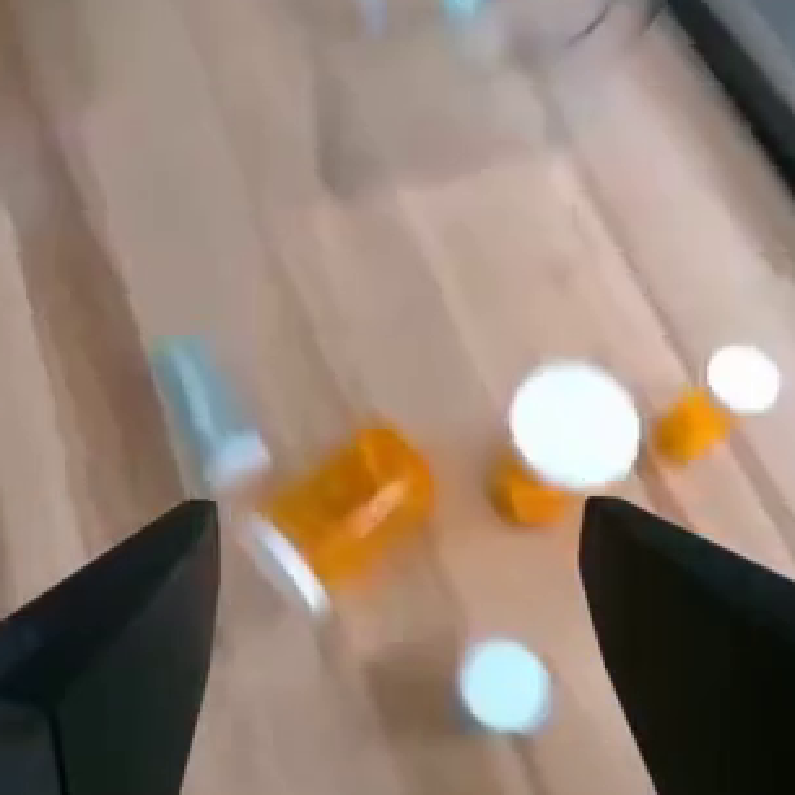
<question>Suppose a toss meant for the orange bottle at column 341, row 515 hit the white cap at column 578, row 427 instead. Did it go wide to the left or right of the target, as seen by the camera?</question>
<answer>Right</answer>
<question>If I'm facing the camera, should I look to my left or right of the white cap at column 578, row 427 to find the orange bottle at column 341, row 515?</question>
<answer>Right</answer>
